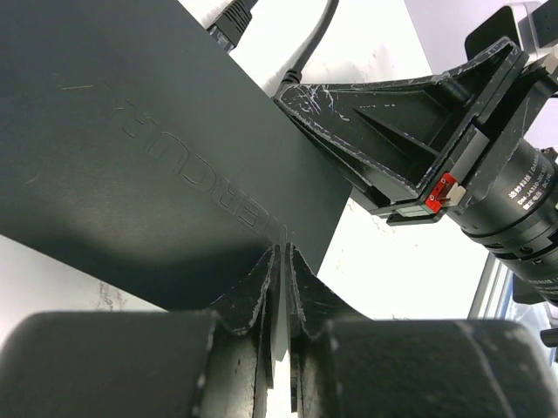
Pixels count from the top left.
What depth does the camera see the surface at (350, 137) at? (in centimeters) 16.6
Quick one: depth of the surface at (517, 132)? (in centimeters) 15.9
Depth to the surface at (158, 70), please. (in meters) 0.118
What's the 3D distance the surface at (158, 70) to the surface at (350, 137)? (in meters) 0.091
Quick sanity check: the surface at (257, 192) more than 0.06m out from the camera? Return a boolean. True
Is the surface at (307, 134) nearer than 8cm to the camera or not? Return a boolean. False
